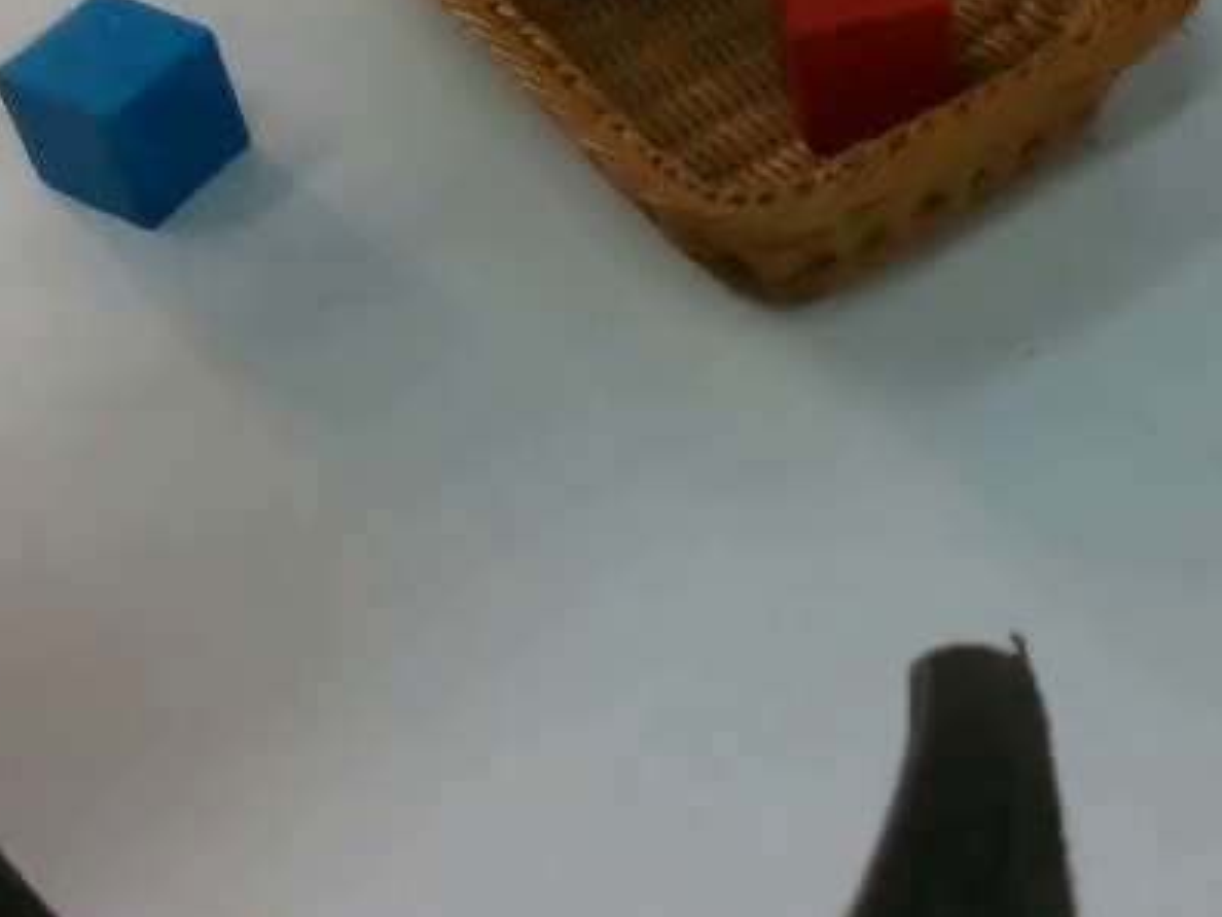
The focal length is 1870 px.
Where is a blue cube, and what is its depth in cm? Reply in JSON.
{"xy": [118, 97], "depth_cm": 58.1}
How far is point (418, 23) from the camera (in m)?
0.676
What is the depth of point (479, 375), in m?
0.557
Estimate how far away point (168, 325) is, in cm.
58.0
